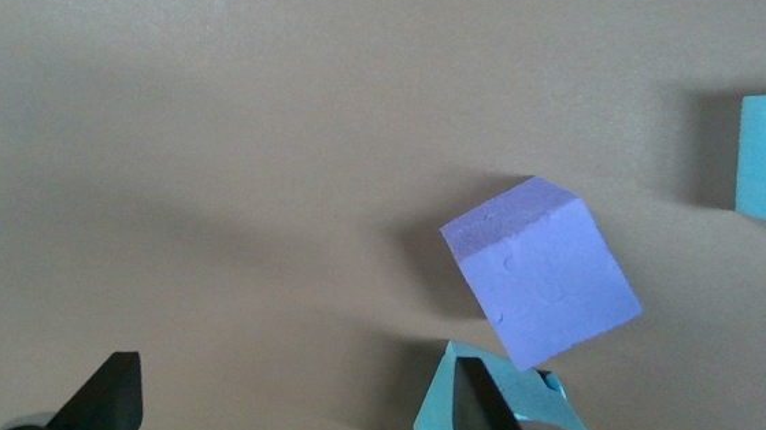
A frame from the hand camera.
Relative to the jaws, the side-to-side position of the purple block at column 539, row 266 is 4 inches to the right.
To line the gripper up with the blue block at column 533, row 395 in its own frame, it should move 4 inches to the right and 2 inches down.
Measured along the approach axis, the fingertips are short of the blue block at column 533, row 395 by 4 inches.
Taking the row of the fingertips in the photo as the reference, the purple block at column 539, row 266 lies above it.
